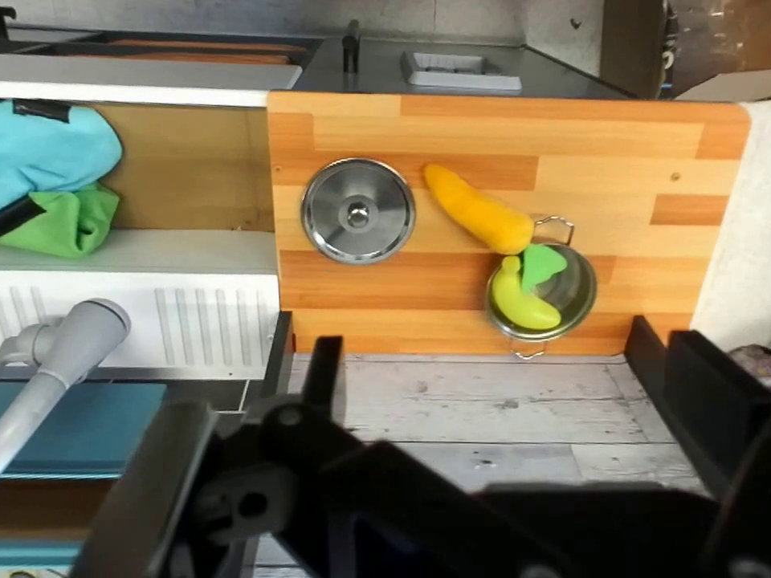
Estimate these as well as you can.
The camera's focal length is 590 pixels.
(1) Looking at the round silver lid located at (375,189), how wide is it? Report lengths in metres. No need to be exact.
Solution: Approximately 0.10 metres.
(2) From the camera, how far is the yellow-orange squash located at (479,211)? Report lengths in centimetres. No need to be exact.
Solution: Approximately 47 centimetres.
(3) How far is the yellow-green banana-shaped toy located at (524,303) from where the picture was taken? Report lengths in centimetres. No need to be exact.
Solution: Approximately 51 centimetres.
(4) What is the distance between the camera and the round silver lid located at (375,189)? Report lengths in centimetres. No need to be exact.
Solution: Approximately 49 centimetres.
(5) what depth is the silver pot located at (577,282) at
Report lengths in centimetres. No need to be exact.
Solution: Approximately 52 centimetres.
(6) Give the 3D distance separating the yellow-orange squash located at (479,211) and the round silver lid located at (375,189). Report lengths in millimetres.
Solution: Approximately 89 millimetres.
